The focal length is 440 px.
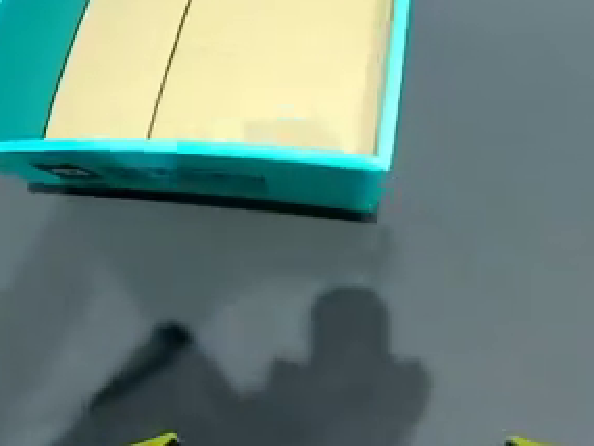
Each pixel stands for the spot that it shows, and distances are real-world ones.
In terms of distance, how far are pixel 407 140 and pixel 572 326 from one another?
230mm

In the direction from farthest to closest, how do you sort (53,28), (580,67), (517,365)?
(53,28), (580,67), (517,365)

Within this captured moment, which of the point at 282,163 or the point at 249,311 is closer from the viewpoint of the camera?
the point at 282,163

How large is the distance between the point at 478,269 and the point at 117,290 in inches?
13.18

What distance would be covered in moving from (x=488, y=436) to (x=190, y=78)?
1.454 feet

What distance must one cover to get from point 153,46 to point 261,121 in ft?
0.516

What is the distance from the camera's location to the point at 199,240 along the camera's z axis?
0.395 meters

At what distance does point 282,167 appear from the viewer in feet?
0.888

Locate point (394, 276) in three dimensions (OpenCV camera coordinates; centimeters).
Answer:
(8.3, 4.5, 36.9)

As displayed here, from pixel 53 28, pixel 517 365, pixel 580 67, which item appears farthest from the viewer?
pixel 53 28

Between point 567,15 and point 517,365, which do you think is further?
point 567,15

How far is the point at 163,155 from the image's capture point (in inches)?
10.64

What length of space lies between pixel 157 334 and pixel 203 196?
0.133 m

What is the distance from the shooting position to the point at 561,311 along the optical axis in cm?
34.5

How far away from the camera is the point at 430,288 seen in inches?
14.32

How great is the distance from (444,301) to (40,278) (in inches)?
16.04

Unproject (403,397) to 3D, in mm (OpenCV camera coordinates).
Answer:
(90, 150, 353)

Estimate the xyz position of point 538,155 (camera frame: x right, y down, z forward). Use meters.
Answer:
(0.222, -0.070, 0.367)

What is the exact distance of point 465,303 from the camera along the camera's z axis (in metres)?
0.358

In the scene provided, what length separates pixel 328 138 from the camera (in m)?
0.390

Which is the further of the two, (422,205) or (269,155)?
(422,205)

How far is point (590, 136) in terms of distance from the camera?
1.189ft

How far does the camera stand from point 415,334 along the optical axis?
360 millimetres
